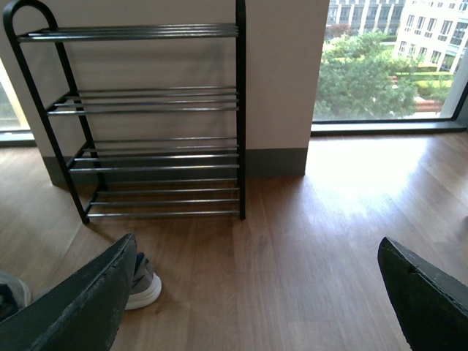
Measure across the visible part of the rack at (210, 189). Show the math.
Physical span ≈ 46.4 cm
Opposite edges: (38, 111), (245, 111)
Apparent span = 245 − 38 = 207 px
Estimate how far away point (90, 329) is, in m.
0.072
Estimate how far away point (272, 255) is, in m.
0.753
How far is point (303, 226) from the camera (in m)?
0.842
